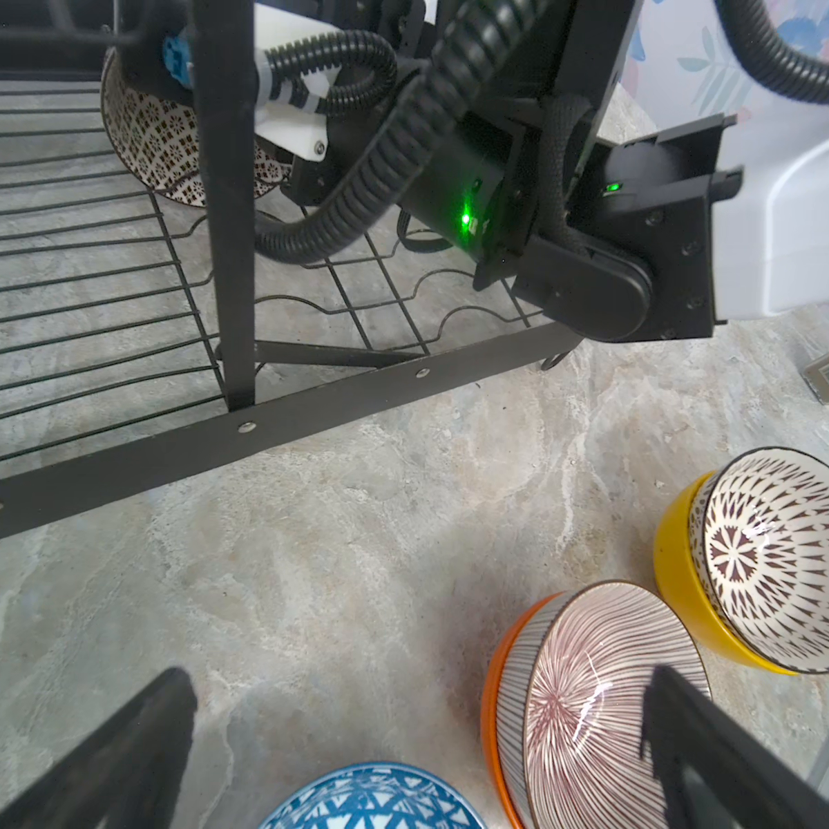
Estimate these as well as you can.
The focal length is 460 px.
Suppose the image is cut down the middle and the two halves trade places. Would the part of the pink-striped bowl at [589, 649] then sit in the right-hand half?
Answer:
no
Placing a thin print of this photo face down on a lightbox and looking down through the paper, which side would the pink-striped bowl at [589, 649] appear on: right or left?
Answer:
left
